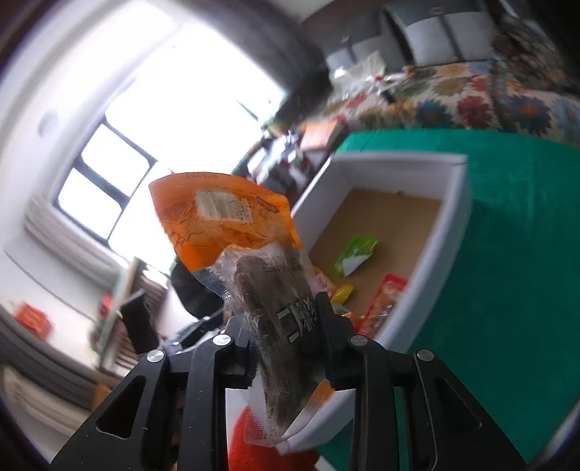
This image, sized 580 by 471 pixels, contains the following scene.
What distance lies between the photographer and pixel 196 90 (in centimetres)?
154.1

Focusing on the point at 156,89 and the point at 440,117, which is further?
the point at 156,89

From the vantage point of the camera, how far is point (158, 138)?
1711mm

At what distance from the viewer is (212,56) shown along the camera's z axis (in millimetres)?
1372

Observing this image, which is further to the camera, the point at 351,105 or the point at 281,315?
the point at 351,105

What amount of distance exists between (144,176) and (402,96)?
2211mm

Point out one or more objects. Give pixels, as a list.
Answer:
- orange-topped packet [254,261]

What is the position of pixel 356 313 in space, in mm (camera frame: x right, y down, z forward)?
(124, 133, 374)

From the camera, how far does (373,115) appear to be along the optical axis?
85.3cm

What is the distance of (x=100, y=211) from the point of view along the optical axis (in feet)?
5.79

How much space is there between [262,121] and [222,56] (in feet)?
2.52

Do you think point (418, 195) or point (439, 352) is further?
point (418, 195)

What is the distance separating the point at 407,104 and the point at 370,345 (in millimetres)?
977

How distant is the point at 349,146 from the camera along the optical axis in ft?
2.21

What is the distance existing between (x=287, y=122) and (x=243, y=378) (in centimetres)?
163.5

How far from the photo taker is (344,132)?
3.024 ft

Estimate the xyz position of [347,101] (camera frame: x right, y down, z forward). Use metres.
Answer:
(0.337, -0.773, 1.060)

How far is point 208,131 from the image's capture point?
5.956 feet
